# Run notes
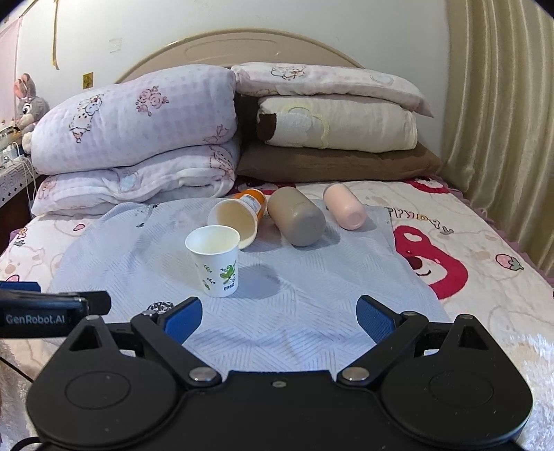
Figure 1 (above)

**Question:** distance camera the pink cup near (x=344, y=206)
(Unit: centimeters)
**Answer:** 46.4 cm.

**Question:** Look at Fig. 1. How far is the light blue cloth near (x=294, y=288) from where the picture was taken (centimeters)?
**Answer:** 35.5 cm.

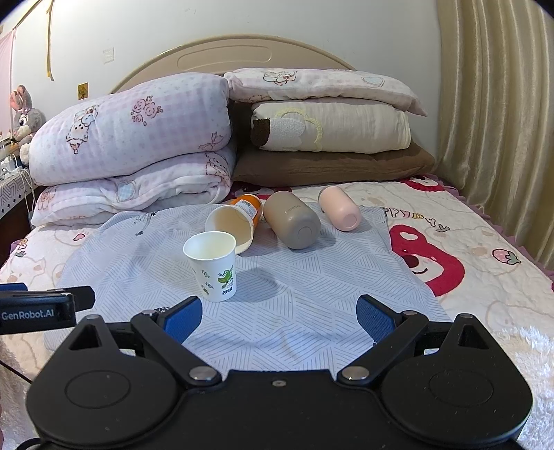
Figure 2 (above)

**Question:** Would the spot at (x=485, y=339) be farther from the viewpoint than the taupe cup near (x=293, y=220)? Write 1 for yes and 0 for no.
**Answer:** 0

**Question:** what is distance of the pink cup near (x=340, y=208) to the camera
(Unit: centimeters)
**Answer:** 47.3 cm.

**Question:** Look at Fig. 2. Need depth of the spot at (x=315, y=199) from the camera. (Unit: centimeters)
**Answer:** 66.8 cm.

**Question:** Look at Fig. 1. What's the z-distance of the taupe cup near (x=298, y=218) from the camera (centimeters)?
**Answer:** 40.6 cm.

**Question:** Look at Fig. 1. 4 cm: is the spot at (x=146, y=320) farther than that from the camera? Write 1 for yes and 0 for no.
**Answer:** 1

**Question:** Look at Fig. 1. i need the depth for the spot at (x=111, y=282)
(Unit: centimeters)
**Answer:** 35.1 cm.

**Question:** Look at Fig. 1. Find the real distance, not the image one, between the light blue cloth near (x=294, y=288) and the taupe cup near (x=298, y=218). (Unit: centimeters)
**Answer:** 11.3 cm.

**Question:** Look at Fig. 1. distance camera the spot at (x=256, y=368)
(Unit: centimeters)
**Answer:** 25.9 cm.

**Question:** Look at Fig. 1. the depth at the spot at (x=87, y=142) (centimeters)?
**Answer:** 48.1 cm.

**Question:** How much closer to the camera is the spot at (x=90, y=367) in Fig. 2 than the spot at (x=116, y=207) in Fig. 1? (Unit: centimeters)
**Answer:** 50.8 cm.

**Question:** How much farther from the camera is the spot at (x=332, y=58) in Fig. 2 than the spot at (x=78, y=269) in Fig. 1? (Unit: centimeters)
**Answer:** 50.6 cm.

